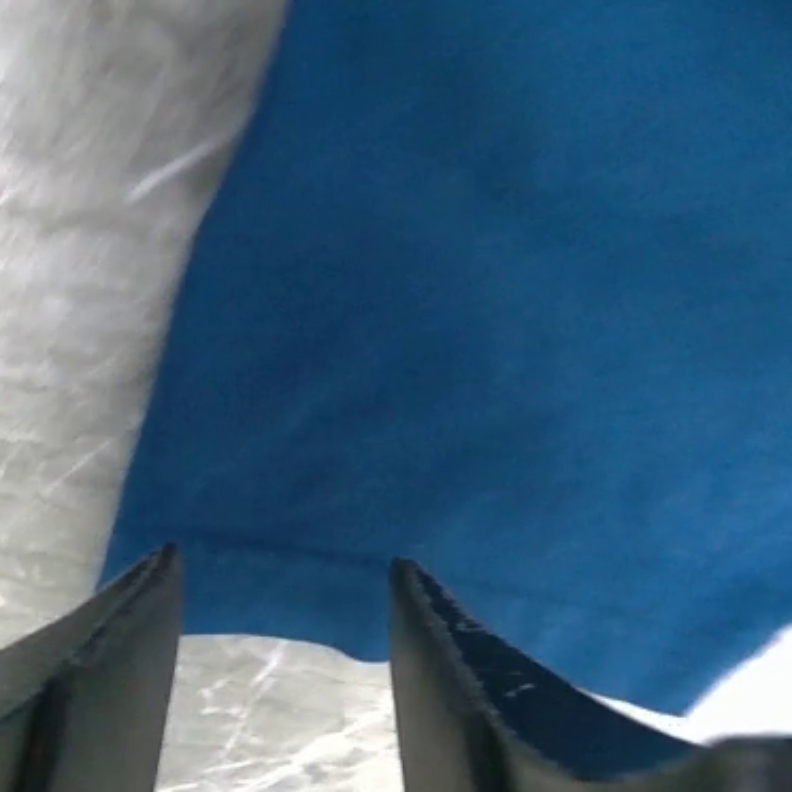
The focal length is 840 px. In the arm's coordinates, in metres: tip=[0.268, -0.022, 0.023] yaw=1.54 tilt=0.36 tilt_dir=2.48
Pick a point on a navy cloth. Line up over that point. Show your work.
Navy cloth: pixel (590, 294)
Spot straight below the gripper: (268, 519)
Offset right in the image: about 0.056 m
Offset up in the image: about 0.046 m
Image right, in the arm's axes = (cos(yaw), sin(yaw)) = (cos(1.54), sin(1.54)) = (0.031, 1.000)
Image up, in the arm's axes = (-sin(yaw), cos(yaw)) = (-1.000, 0.031)
Move = offset right * image right + offset up * image up = 0.056 * (0.031, 1.000) + 0.046 * (-1.000, 0.031) = (-0.044, 0.057) m
Target = tip + move = (0.268, -0.022) + (-0.044, 0.057) = (0.224, 0.035) m
Distance to move = sqrt((-0.044)^2 + 0.057^2) = 0.072 m
Lined up before the move (within 0.02 m)? 0.072 >= 0.02, so no
